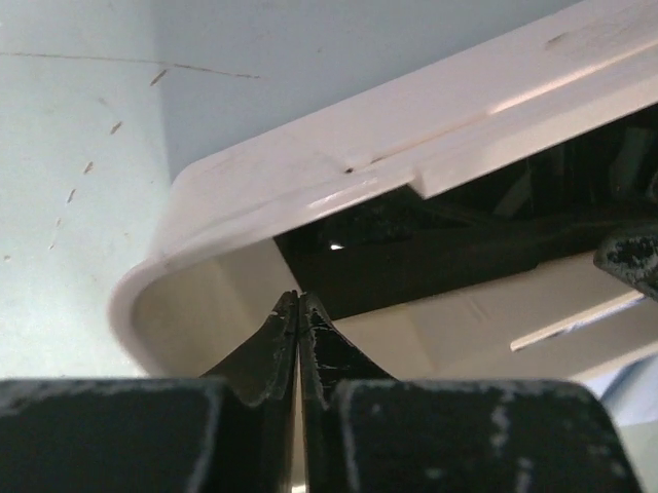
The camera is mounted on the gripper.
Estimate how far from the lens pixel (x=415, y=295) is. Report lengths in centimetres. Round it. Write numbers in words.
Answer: Eighteen centimetres.
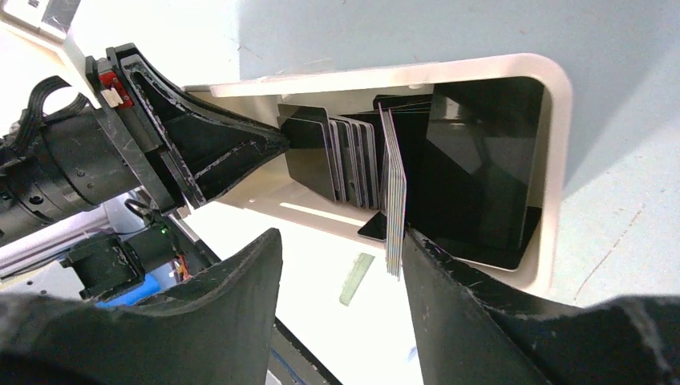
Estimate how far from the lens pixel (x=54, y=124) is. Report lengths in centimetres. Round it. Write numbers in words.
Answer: Nineteen centimetres.
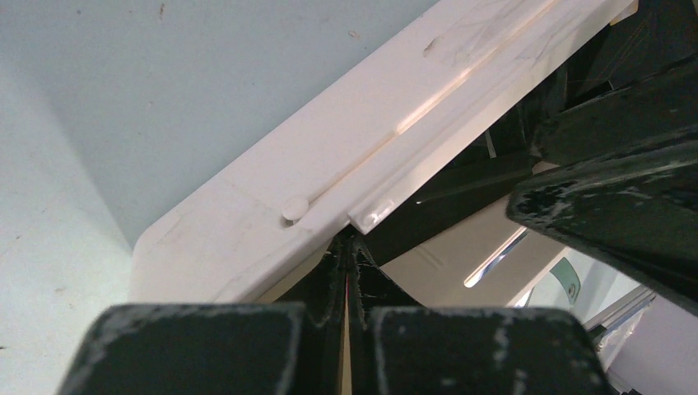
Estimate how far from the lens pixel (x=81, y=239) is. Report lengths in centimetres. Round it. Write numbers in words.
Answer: Eleven centimetres.
